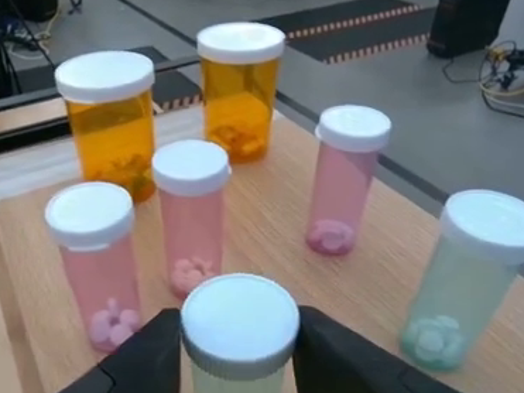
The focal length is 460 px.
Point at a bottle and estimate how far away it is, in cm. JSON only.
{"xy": [192, 170], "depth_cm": 15.4}
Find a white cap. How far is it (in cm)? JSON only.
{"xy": [239, 310], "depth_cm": 10.2}
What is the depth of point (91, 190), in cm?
14.7
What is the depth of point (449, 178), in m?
1.964
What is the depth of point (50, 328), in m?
0.184
